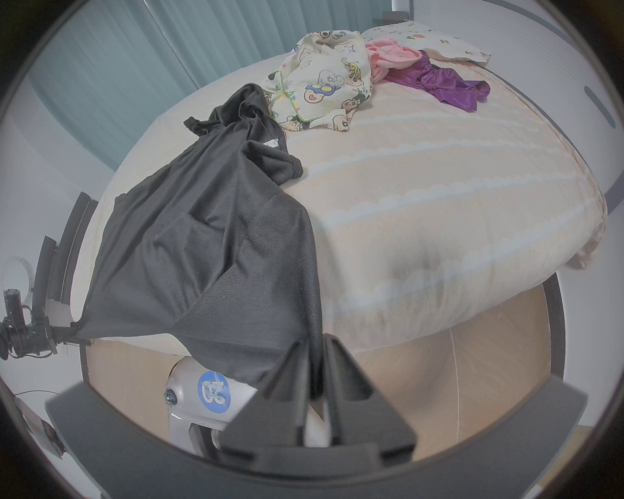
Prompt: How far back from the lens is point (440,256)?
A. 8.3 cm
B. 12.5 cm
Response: B. 12.5 cm

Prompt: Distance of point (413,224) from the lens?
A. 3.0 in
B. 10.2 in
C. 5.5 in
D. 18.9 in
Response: C. 5.5 in

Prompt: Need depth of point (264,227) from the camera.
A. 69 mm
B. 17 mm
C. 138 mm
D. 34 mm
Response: C. 138 mm

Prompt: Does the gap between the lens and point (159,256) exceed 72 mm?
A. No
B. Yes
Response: B. Yes

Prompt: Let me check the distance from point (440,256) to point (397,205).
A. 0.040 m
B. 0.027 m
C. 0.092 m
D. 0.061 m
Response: D. 0.061 m

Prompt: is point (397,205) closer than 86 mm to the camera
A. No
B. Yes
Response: A. No

